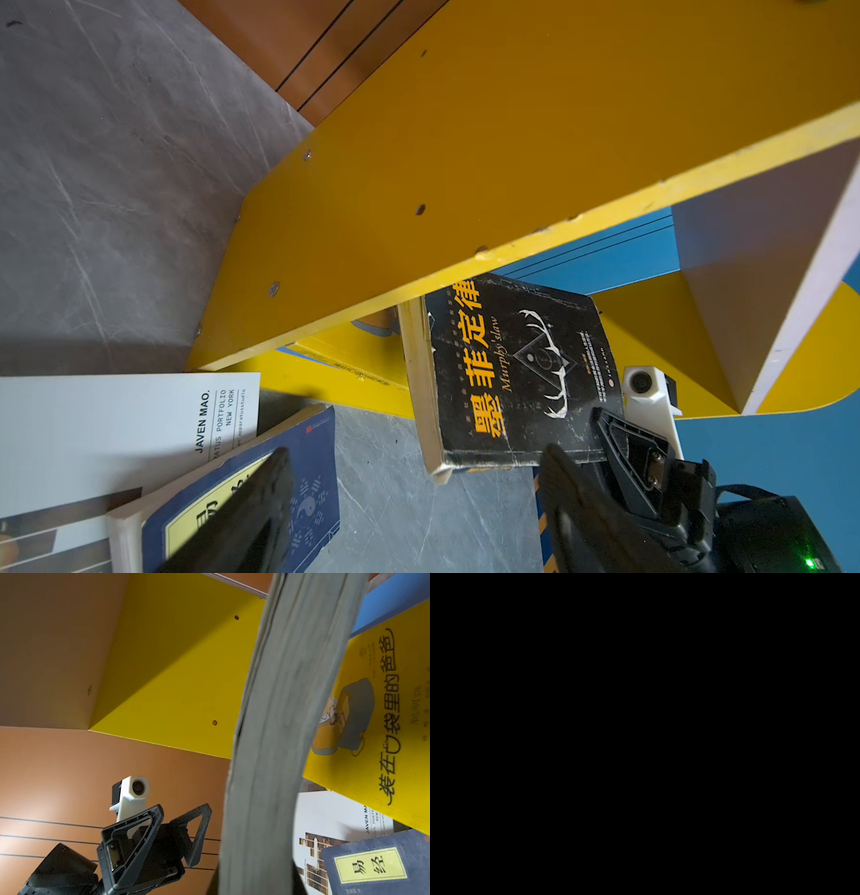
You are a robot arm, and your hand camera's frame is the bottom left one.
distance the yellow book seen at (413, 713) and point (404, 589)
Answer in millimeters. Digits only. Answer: 124
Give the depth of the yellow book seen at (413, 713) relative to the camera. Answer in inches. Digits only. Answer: 6.2
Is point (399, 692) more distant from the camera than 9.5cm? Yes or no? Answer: yes
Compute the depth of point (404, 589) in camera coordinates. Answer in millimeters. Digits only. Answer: 201
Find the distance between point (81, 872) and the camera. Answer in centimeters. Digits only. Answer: 37.3
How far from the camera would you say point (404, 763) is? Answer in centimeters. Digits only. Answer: 16.1
